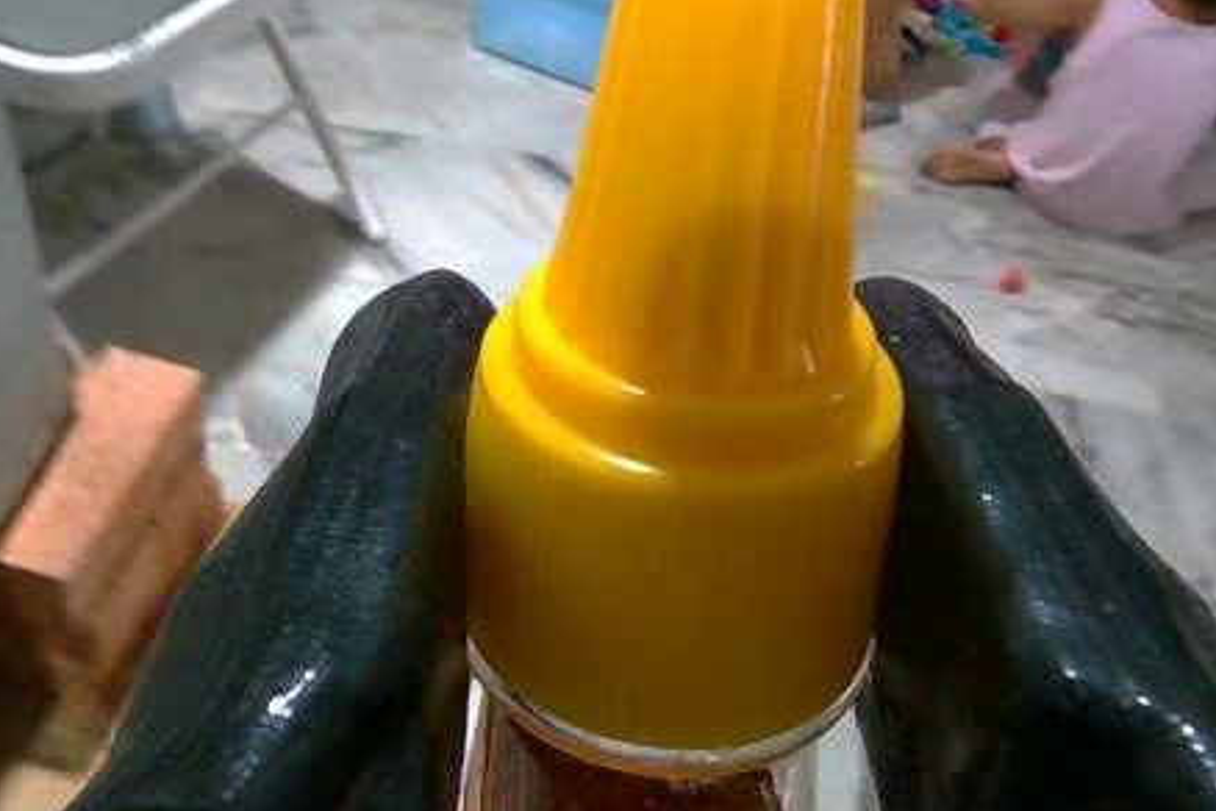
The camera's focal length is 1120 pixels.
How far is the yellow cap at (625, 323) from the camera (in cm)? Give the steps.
Physical span ≈ 2.4 cm
Endpoints: (495, 323), (867, 323)
Apparent span = 867 - 495 = 372 px
Distance = focal length × physical span / apparent span = 1120 × 2.4 / 372 = 7.2 cm
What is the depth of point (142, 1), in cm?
85.8
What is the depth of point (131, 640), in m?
0.82
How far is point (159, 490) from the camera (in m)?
0.82
